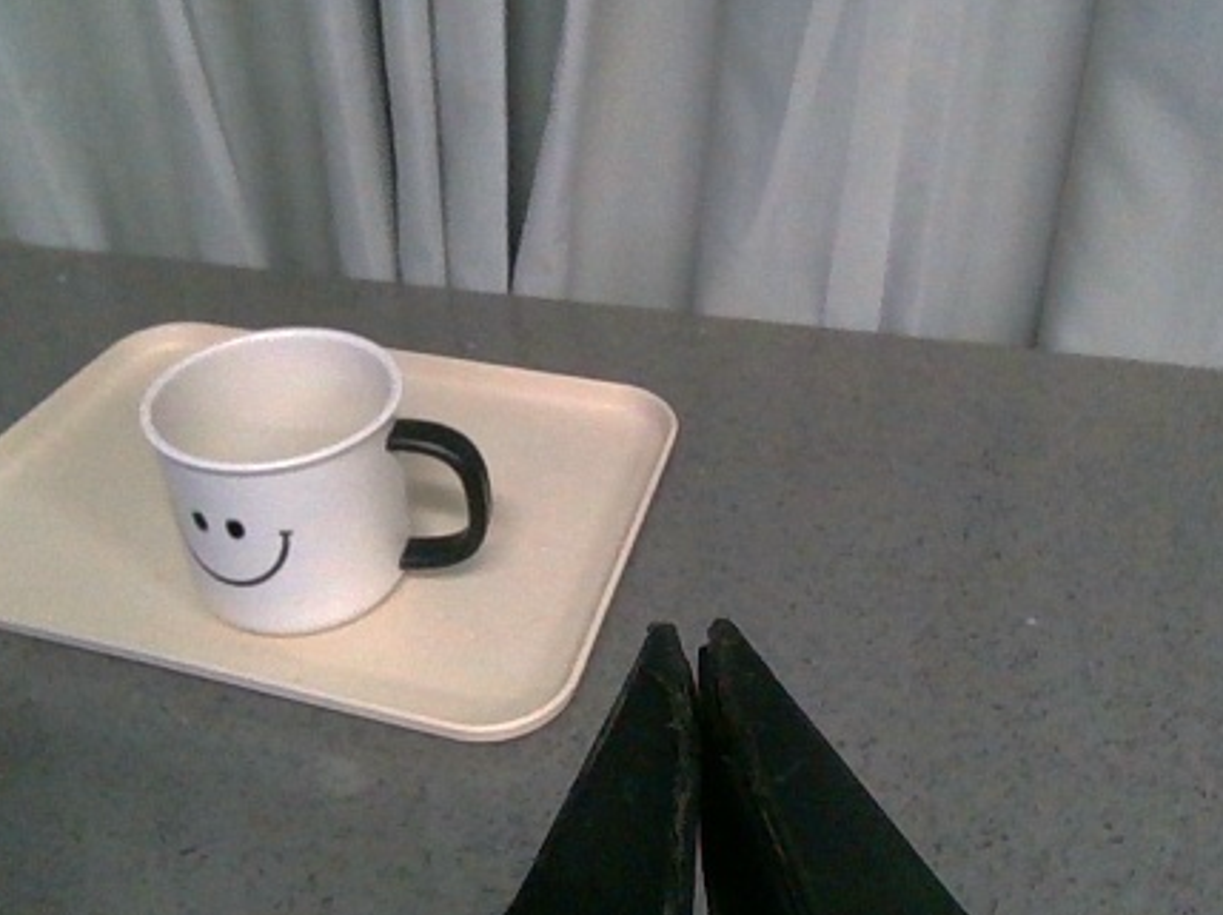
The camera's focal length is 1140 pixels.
[INFO] the mug near [275, 428] real width (meters): 0.100
